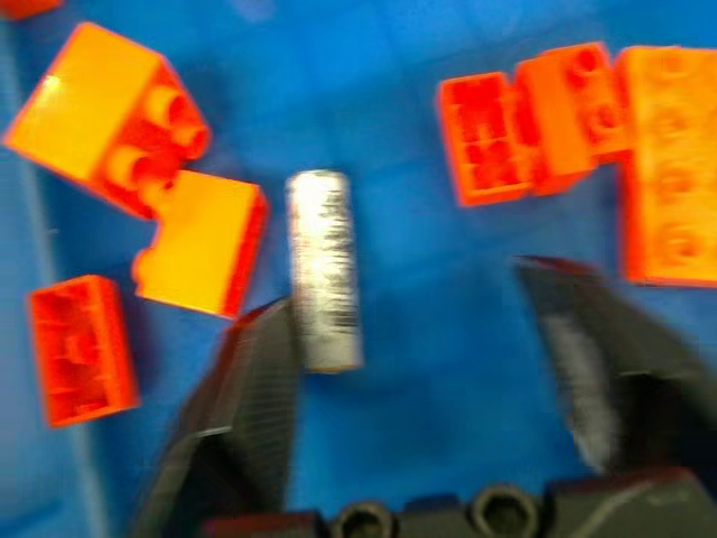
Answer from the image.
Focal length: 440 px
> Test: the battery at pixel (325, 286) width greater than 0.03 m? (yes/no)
No
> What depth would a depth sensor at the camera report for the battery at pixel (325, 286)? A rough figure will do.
0.11 m
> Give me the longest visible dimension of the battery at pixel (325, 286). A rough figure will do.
0.05 m
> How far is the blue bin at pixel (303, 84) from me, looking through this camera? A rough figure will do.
0.13 m
